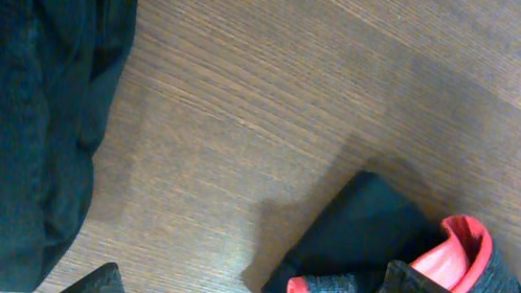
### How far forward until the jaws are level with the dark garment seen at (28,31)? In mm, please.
90 mm

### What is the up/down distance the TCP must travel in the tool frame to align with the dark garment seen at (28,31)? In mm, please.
Up by 57 mm

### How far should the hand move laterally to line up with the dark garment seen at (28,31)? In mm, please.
Left by 102 mm

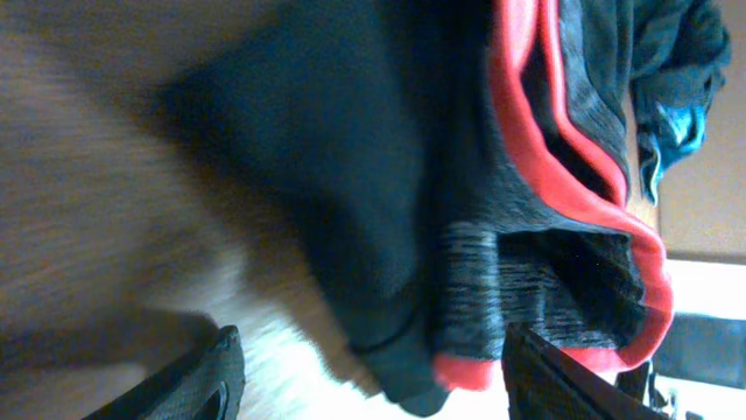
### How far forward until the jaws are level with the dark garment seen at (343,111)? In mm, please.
25 mm

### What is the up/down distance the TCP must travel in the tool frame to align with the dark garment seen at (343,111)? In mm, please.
Up by 53 mm

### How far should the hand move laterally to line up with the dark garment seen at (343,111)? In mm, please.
Left by 7 mm

